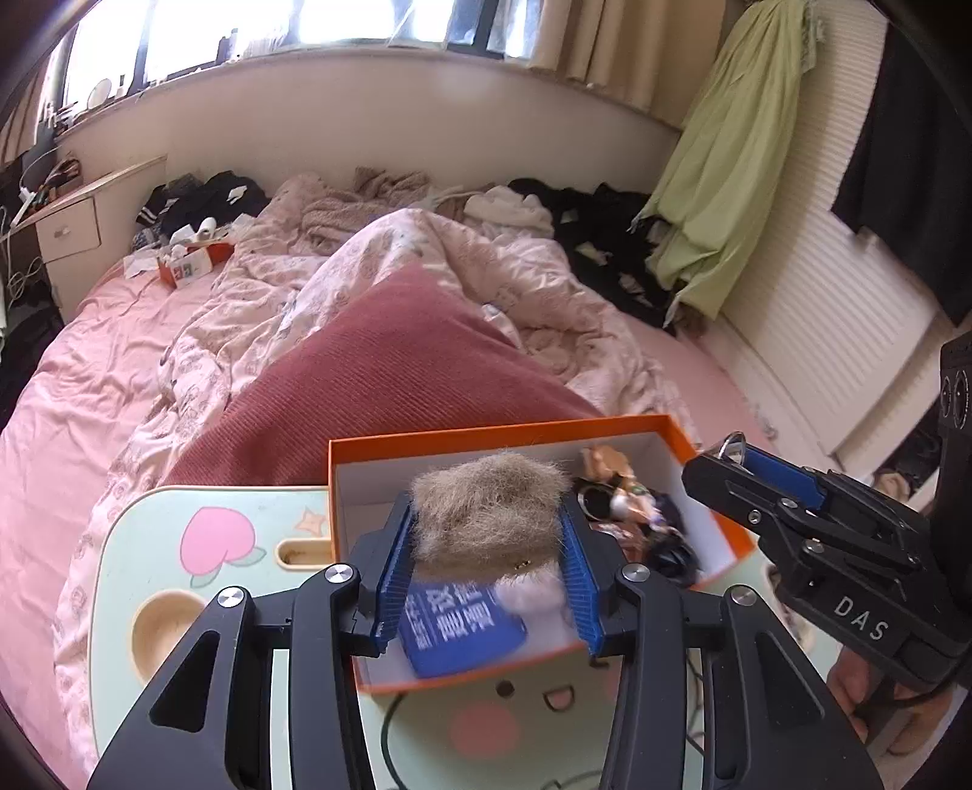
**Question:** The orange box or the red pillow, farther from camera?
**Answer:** red pillow

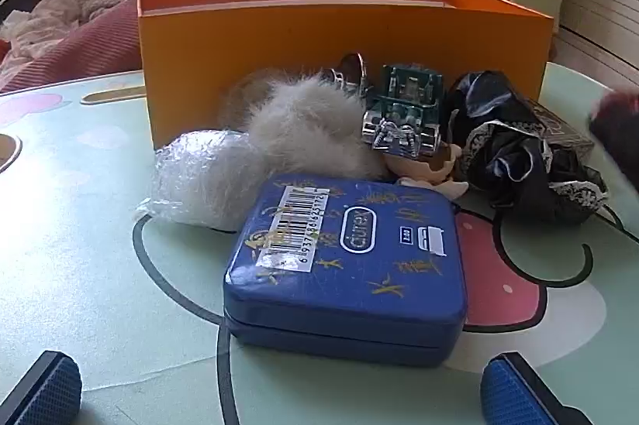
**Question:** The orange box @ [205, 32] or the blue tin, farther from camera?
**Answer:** orange box

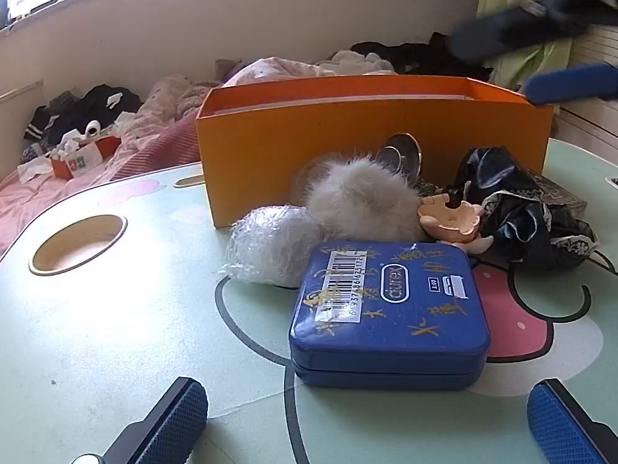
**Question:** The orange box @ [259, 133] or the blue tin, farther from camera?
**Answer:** orange box

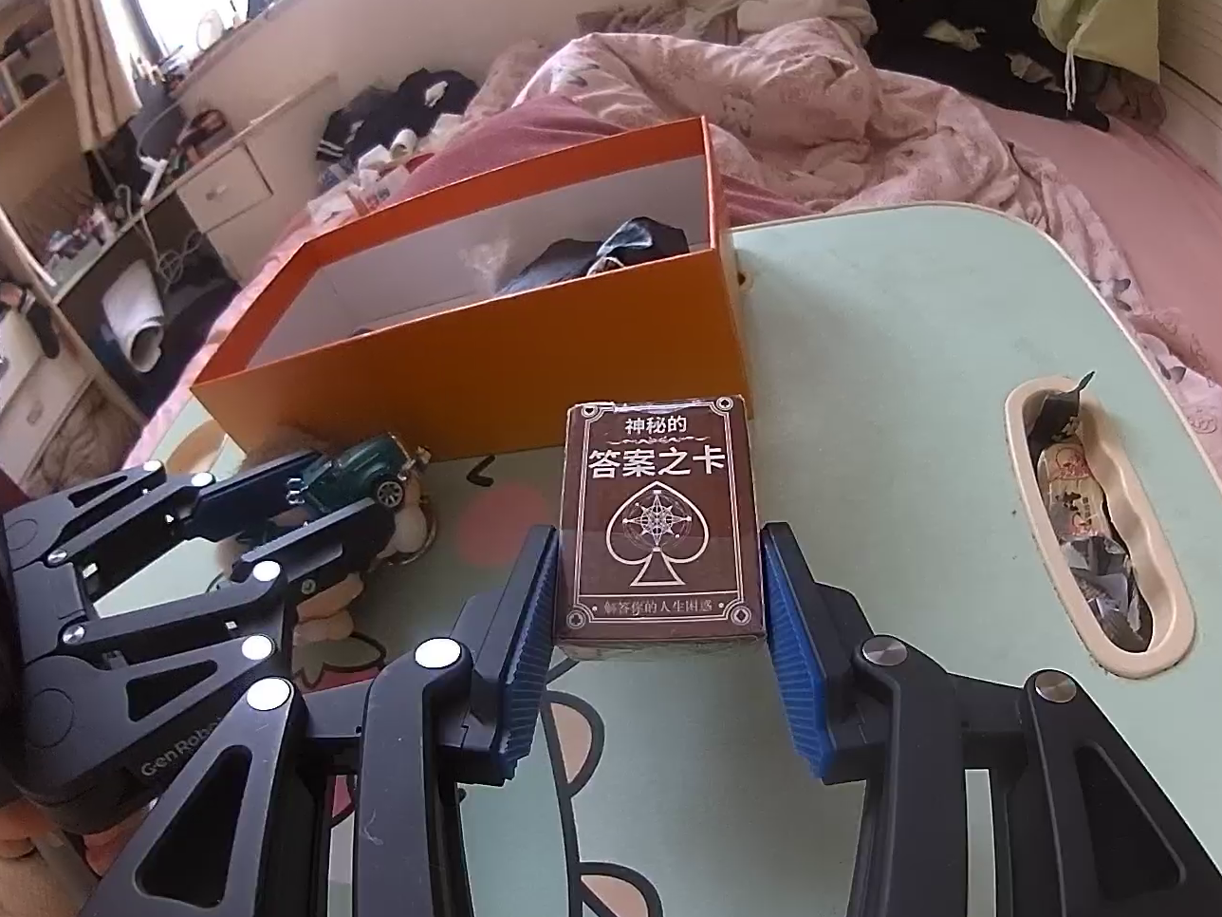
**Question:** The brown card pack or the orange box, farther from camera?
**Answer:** orange box

